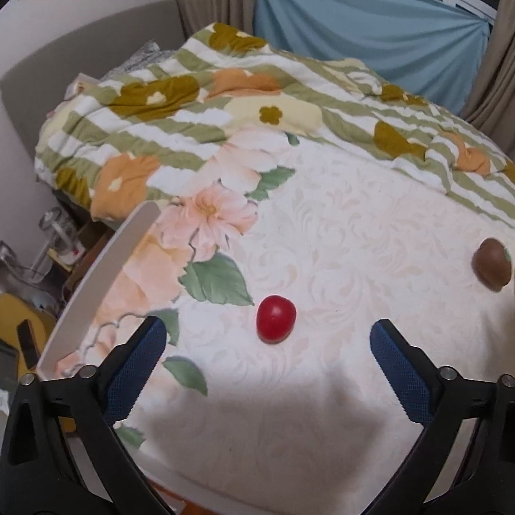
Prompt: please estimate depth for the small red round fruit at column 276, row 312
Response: approximately 7.1 inches

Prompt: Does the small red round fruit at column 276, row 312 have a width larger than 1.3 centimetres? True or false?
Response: true

